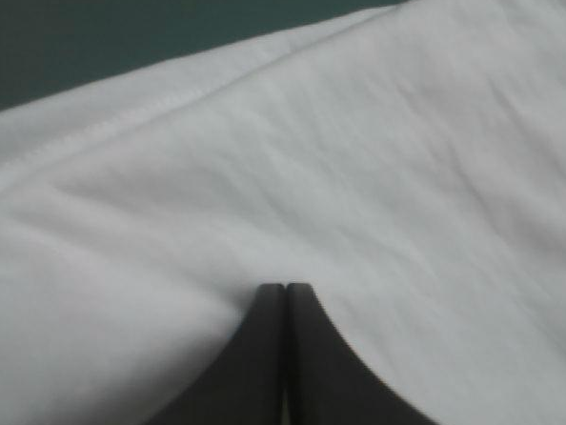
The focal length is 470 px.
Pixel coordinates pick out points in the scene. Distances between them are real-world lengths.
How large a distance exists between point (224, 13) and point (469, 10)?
0.09 metres

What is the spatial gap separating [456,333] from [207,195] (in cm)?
8.7

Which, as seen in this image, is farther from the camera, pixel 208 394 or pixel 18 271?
pixel 18 271

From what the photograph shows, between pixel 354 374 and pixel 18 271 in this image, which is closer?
pixel 354 374

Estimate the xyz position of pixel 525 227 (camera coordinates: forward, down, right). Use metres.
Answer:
(0.162, 0.005, 0.083)

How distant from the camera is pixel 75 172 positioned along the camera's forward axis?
0.11 metres

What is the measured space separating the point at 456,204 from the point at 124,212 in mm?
104

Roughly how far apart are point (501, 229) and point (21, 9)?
0.16 metres

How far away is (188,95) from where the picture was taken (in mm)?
129

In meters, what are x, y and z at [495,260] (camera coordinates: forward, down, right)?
(0.157, 0.016, 0.070)

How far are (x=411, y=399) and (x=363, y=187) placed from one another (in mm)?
63

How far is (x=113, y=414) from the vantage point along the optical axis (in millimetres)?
110

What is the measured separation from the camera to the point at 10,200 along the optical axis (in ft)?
0.36

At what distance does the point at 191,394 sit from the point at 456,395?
99 mm

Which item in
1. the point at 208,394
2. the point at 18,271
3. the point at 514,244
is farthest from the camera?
the point at 514,244

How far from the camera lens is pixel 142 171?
0.12 m

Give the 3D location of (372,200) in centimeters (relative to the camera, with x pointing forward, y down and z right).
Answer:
(14.4, -0.4, 2.7)

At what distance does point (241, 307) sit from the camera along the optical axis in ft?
0.40

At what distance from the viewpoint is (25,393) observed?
0.339ft

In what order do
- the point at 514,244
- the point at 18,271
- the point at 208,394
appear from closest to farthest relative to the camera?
the point at 208,394
the point at 18,271
the point at 514,244

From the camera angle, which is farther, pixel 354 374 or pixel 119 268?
pixel 119 268

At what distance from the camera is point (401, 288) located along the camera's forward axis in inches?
5.59

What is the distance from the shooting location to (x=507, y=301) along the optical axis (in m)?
0.16
